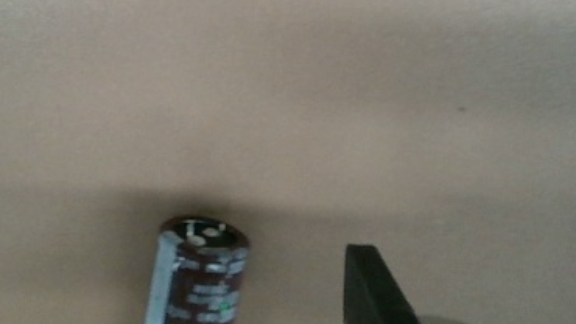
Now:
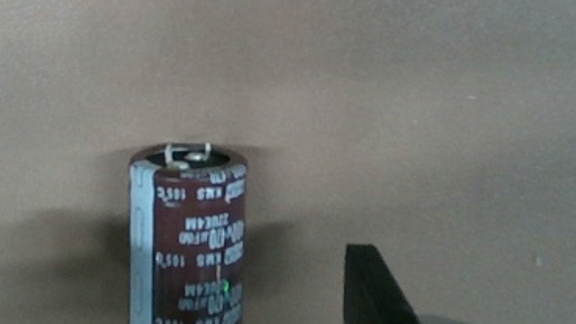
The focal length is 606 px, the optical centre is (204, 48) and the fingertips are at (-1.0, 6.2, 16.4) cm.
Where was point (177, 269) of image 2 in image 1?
[182, 320]
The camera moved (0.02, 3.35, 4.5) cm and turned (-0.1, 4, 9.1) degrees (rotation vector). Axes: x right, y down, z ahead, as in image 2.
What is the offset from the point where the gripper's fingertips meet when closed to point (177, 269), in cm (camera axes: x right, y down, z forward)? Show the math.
Same point in image 1: (182, 320)
Lens distortion: small
Corrected for the turn = (182, 320) rotated by (0.1, -4, -9.1) degrees = (183, 323)
Parallax in y = 323 - 269 = 54 px
Pixels from centre = 323 - 48 = 275 px
Depth = (focal length · move down - pixels from centre · move ahead) / parallax = (606 · 3.35 - 275 · 4.5) / 54 = (2030.1 - 1237.5) / 54 = 792.6 / 54 = 14.7 cm
Right of the camera = (x - centre x) · depth / focal length = (177 - 204) · 14.7 / 606 = -0.7 cm
Down from the camera = (y - centre y) · depth / focal length = (269 - 48) · 14.7 / 606 = 5.4 cm
From the fingertips = (right, down, depth) - fingertips = (-0.7, 5.4, 14.7) - (-1.0, 6.2, 16.4) = (0.3, -0.8, -1.7) cm
Between the fingers? maybe
